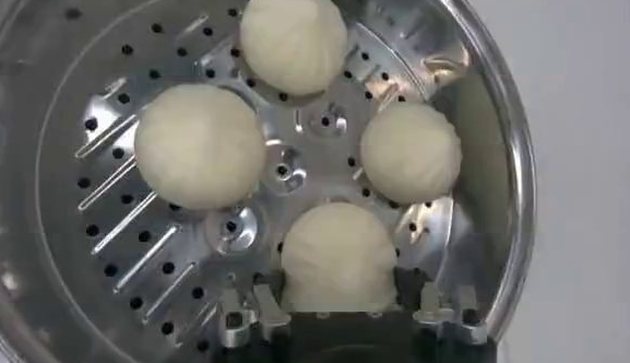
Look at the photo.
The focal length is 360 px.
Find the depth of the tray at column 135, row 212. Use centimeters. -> 21.6 centimeters from the camera.
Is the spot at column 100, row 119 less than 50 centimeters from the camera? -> Yes
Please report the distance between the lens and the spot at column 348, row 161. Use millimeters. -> The depth is 272 millimeters.
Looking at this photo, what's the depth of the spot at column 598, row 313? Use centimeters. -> Looks like 31.3 centimeters.
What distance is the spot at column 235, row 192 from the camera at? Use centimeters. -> 21.1 centimeters, roughly.
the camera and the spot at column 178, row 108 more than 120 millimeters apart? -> Yes
